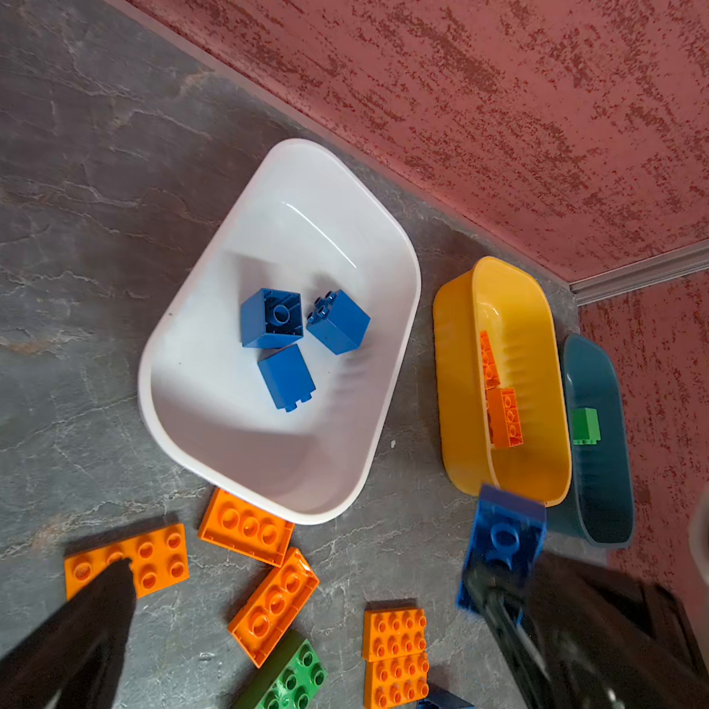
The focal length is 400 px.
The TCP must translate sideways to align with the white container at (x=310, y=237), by 1.5 centimeters left.
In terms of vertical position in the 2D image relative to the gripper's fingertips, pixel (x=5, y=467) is further up.
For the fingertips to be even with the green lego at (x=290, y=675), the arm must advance 8.4 centimeters.
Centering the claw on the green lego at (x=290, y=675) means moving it 2.5 centimeters left and 20.8 centimeters down.
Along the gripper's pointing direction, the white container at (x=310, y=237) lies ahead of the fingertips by 31.1 centimeters.
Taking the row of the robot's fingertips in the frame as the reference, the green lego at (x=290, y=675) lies below it.
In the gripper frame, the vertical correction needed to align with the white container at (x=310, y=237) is 1.1 centimeters up.
